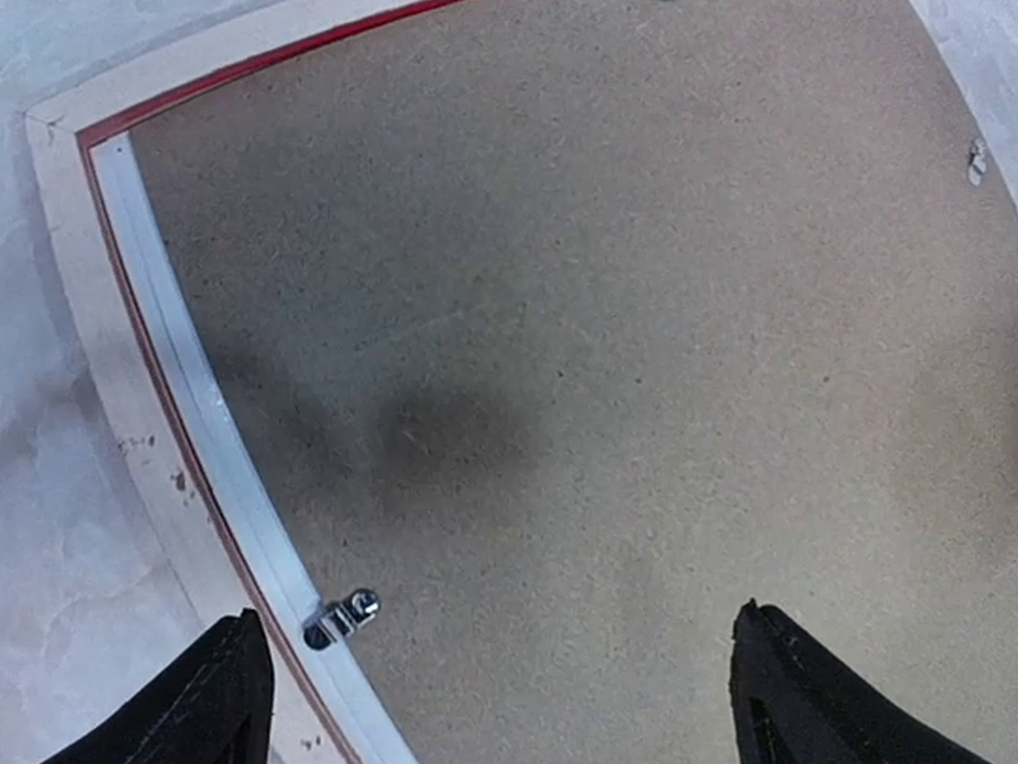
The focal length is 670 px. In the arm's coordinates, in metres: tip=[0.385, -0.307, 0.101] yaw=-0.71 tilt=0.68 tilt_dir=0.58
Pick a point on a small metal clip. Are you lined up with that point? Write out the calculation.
Small metal clip: pixel (347, 614)
Going straight down, the gripper lands at: (434, 571)
Offset right in the image ≈ -0.023 m
Offset up in the image ≈ -0.012 m
Image right, in the arm's axes = (cos(yaw), sin(yaw)) = (cos(-0.71), sin(-0.71)) = (0.758, -0.652)
Image up, in the arm's axes = (-sin(yaw), cos(yaw)) = (0.652, 0.758)
Move = offset right · image right + offset up · image up = -0.023 · (0.758, -0.652) + (-0.012) · (0.652, 0.758) = (-0.025, 0.006) m
Target = tip + move = (0.385, -0.307) + (-0.025, 0.006) = (0.360, -0.301) m
Length of the move = √((-0.025)² + 0.006²) = 0.026 m
Lined up (within 0.02 m)? 0.026 ≥ 0.02, so no
